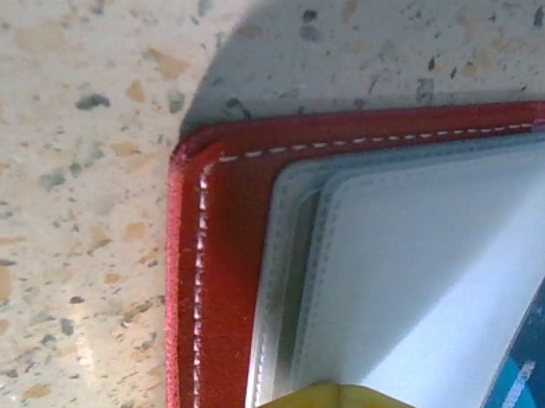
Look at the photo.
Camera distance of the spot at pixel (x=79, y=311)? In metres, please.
0.069 metres

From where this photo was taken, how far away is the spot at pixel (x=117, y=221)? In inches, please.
2.5 inches

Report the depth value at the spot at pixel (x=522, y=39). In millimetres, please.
76 millimetres

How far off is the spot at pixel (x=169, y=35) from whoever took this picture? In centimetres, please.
5.4 centimetres

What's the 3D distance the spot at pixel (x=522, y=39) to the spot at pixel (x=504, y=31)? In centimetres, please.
0.5 centimetres

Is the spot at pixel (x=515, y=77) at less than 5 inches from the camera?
Yes

